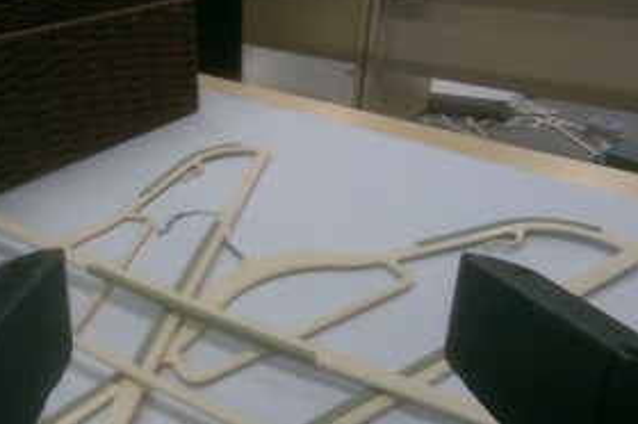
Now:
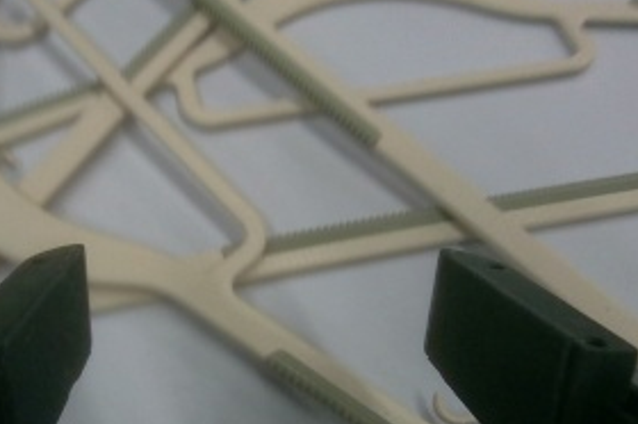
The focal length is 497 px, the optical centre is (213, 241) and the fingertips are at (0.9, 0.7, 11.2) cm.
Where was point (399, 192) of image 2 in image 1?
[342, 387]
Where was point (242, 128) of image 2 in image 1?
[224, 378]
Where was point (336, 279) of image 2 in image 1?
out of view
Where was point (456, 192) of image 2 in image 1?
[377, 374]
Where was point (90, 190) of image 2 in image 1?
out of view
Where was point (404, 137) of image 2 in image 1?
[330, 351]
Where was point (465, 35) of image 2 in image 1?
[337, 283]
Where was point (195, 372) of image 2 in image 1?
out of view
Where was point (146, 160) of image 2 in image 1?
[167, 418]
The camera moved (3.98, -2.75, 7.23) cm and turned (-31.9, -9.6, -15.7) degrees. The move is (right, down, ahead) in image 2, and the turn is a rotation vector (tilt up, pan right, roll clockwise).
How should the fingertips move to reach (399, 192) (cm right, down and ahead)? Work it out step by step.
Match in image 1: (342, 387)
Lens distortion: small
With the camera's turn undone = (342, 387) rotated by (31.9, 9.6, 15.7) degrees = (425, 149)
Parallax in y = 149 − 192 = -43 px
Pixels from centre = 149 − 241 = -92 px
Depth = (focal length × move down − pixels from centre × move ahead) / parallax = (497 × (-2.75) − (-92) × 7.23) / (-43) = (-1366.75 − (-665.16)) / (-43) = -701.59 / (-43) = 16.3 cm
Right of the camera = (x − centre x) × depth / focal length = (399 − 213) × 16.3 / 497 = 6.1 cm
Down from the camera = (y − centre y) × depth / focal length = (192 − 241) × 16.3 / 497 = -1.6 cm
From the fingertips = (right, down, depth) − fingertips = (6.1, -1.6, 16.3) − (0.9, 0.7, 11.2) = (5.2, -2.3, 5.1) cm
Between the fingers? no
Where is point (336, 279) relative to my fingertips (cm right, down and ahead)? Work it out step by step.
Match in image 1: out of view, so can't triangulate
Depth by eye ≈ 15.2 cm
Right of the camera = (x − centre x) × depth / focal length = (336 − 213) × 15.2 / 497 = 3.8 cm
Down from the camera = (y − centre y) × depth / focal length = (279 − 241) × 15.2 / 497 = 1.2 cm
From the fingertips = (right, down, depth) − fingertips = (3.8, 1.2, 15.2) − (0.9, 0.7, 11.2) = (2.9, 0.5, 4.0) cm
Between the fingers? no
